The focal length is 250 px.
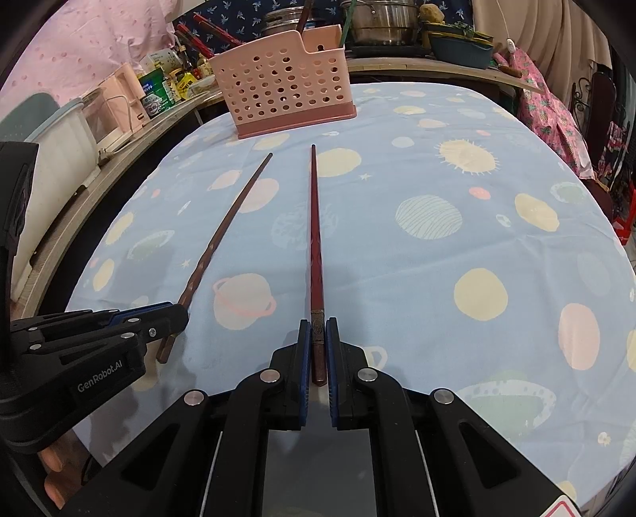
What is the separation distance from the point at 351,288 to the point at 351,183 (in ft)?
0.34

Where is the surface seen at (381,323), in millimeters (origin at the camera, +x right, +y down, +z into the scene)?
(33, 30, 126)

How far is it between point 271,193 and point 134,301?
0.17 metres

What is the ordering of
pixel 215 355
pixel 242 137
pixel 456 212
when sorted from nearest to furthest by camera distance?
pixel 215 355 → pixel 456 212 → pixel 242 137

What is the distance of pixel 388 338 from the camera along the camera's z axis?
12.1cm

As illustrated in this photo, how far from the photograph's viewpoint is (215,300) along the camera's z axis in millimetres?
159

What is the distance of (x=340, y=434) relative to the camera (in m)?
0.10

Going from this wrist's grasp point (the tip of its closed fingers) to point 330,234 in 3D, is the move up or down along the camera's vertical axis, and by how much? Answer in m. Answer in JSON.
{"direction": "up", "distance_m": 0.059}

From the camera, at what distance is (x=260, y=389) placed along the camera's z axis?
0.228ft

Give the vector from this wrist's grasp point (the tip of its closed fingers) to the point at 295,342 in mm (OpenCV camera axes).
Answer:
(-14, 4, 1)

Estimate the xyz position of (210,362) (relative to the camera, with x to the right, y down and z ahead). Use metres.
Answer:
(-0.067, 0.058, 0.132)

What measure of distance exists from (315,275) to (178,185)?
0.27m

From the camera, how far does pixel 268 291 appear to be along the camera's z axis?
154mm

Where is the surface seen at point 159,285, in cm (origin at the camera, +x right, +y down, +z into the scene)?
(-13.9, 1.6, 18.1)

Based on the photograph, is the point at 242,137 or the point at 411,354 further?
the point at 242,137

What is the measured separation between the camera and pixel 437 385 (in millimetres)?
100

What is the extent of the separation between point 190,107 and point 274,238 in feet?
1.92

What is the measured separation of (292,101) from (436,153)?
20.7cm

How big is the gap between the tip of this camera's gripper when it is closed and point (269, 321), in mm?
33

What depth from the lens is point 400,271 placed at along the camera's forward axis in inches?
5.61

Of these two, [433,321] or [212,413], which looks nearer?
[212,413]

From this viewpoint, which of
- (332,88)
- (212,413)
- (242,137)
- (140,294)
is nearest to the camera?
(212,413)

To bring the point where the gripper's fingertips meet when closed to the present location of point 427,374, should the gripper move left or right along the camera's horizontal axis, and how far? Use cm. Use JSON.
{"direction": "right", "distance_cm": 5.2}

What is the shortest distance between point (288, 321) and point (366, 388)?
0.07 meters

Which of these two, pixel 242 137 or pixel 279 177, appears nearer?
pixel 279 177

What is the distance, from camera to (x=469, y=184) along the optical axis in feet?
0.57

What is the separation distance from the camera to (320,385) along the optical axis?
11.2 centimetres
